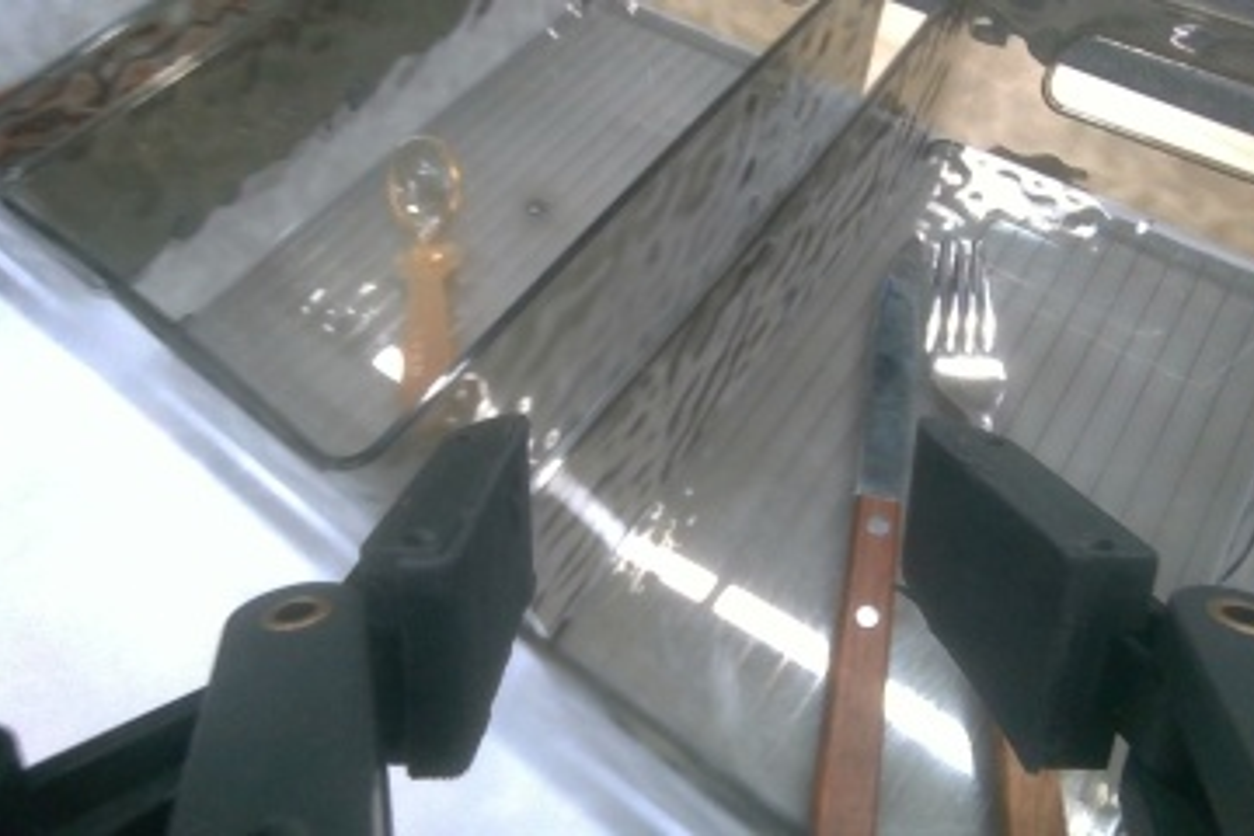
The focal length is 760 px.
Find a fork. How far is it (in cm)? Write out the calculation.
Position in the image: (966, 367)
Edges: (929, 339), (995, 330)
Apparent size = √((995 - 929)² + (339 - 330)²) = 67 px
Actual size ≈ 2.3 cm
Depth = focal length × actual size / apparent size = 760 × 2.3 / 67 = 26.1 cm
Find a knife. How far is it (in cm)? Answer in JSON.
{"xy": [848, 761], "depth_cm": 19.7}
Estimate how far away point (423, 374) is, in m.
0.260
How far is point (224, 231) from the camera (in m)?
0.278
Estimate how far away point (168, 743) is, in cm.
6.1
